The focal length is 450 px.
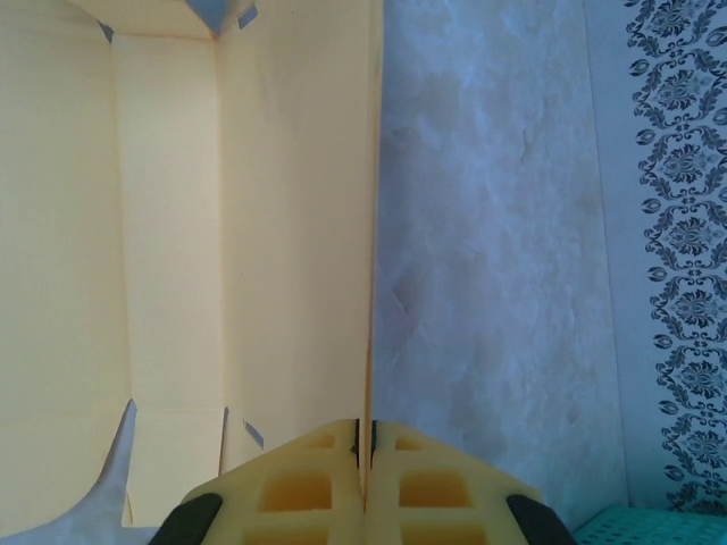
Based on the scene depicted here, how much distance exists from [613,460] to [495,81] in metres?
0.354

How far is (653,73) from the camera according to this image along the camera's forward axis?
1.225ft

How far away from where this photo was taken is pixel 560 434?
365 mm

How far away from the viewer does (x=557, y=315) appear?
1.205 feet

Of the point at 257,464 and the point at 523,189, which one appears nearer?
the point at 257,464

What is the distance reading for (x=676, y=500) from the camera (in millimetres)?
394

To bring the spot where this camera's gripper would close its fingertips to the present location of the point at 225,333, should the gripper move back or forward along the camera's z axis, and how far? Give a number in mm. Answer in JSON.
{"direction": "forward", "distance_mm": 97}

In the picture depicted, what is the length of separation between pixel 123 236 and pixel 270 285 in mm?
72

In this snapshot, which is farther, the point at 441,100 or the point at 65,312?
the point at 441,100

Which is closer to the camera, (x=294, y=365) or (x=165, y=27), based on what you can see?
(x=294, y=365)

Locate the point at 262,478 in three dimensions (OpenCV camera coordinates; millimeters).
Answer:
(-15, 31, 68)

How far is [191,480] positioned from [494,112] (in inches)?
12.01

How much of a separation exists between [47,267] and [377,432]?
0.145 metres

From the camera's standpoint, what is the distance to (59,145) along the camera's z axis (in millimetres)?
164

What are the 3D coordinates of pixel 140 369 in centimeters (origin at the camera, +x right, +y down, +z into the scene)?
(-9.2, 3.8, 18.2)

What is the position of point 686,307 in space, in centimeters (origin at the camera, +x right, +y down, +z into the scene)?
(27.2, 2.5, 37.3)

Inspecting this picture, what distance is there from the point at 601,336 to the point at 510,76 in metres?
0.243

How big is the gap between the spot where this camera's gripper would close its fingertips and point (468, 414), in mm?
229

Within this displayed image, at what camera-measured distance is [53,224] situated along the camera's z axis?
0.535 ft

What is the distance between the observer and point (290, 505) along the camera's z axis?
72mm

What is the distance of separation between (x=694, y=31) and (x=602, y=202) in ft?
0.478

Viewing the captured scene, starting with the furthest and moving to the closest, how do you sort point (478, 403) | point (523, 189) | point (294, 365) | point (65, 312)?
point (523, 189)
point (478, 403)
point (65, 312)
point (294, 365)

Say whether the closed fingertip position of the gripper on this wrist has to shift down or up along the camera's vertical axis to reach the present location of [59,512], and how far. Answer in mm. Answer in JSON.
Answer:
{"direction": "down", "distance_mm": 55}

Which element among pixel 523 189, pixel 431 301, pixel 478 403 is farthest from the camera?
pixel 523 189

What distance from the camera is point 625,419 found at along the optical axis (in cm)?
42.1

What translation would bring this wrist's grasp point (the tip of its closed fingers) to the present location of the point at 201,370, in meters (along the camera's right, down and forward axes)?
(-0.070, 0.005, 0.097)

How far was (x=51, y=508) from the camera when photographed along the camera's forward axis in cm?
16.7
